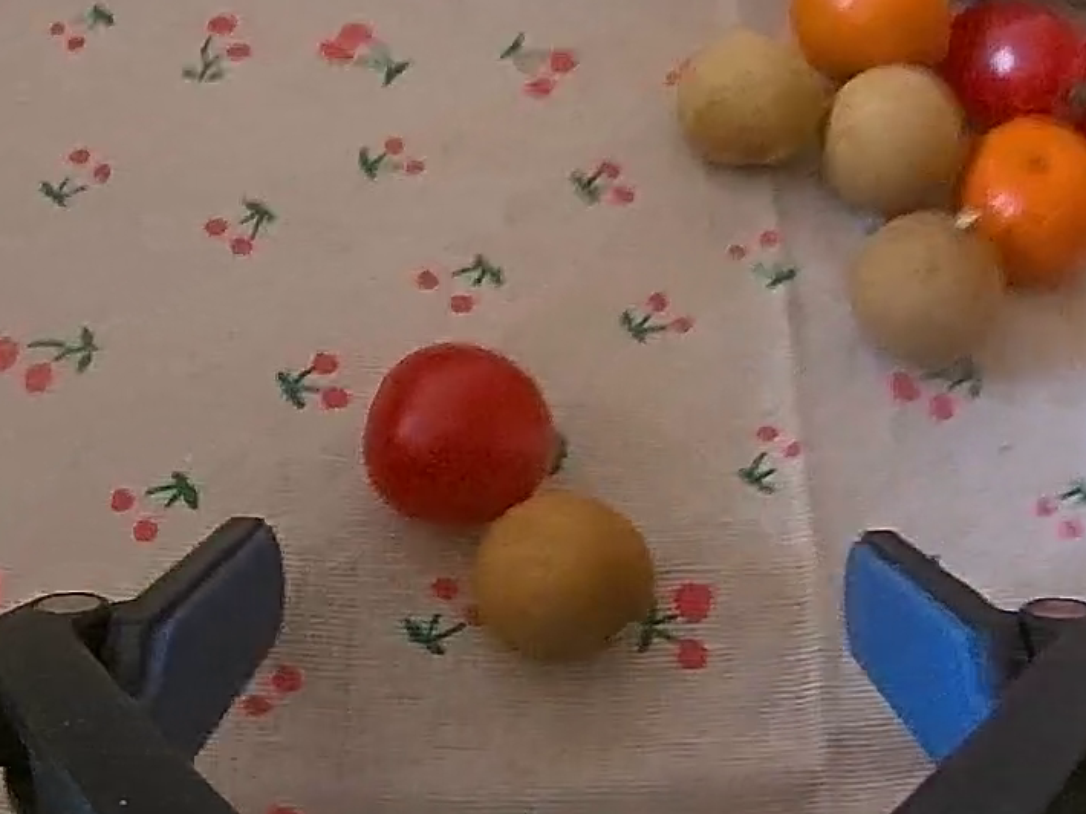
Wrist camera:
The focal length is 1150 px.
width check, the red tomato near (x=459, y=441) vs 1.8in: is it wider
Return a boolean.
False
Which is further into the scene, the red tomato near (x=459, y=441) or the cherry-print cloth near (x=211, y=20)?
The cherry-print cloth
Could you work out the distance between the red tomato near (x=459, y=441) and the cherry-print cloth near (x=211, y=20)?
4.6in
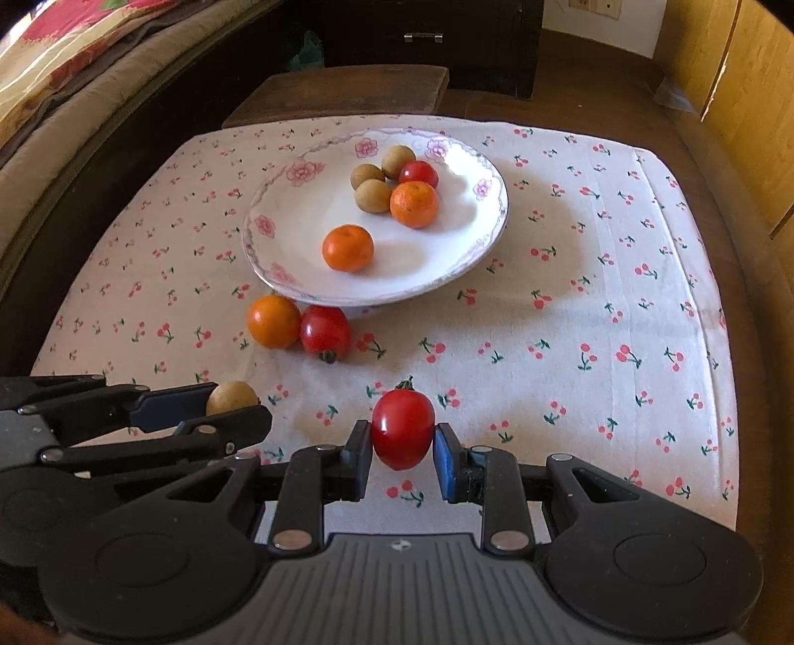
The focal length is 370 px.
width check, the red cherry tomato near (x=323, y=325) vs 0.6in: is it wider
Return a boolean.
True
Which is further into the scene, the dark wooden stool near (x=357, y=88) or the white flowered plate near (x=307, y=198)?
The dark wooden stool
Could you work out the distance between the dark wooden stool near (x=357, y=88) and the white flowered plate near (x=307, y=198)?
9.0in
